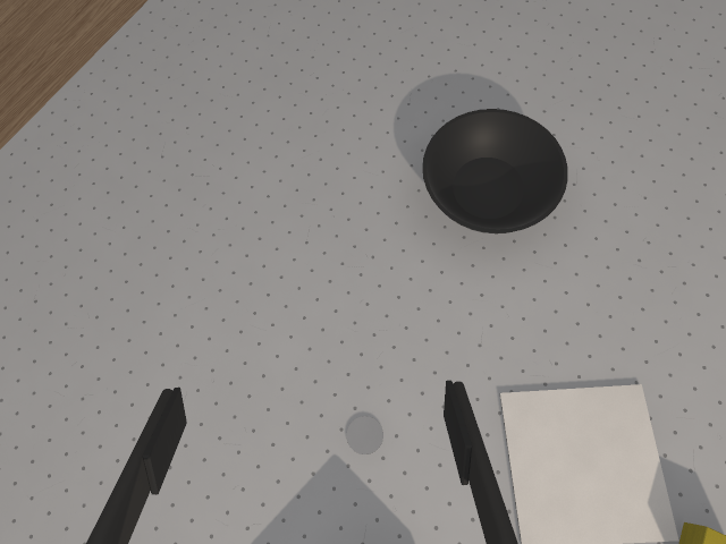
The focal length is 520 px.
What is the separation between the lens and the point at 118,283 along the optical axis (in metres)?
0.41

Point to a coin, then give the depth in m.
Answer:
(364, 435), 0.353 m

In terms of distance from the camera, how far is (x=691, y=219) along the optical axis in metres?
0.39

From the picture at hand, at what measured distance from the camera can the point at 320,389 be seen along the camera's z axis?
1.207ft

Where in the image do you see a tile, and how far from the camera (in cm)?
[585,467], 33.6 cm

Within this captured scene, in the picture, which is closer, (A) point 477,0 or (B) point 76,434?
(B) point 76,434

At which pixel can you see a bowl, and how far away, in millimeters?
[495, 171], 415 millimeters

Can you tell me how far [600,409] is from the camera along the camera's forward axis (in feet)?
1.14

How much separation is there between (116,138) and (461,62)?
0.31 meters

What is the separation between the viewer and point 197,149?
44.5 cm

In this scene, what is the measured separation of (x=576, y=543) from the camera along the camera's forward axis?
322mm

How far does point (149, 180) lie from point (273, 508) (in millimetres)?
278

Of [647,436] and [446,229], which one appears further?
[446,229]

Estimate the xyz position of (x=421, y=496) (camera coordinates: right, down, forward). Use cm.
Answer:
(3.8, 14.6, 33.9)

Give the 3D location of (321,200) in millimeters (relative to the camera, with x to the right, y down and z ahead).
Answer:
(-33, -58, 420)

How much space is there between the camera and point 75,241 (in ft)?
1.38

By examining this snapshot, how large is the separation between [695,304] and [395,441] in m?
0.23

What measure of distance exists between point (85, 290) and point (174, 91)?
193mm

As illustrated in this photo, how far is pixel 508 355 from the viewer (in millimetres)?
368

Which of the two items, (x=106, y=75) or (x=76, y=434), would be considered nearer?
(x=76, y=434)
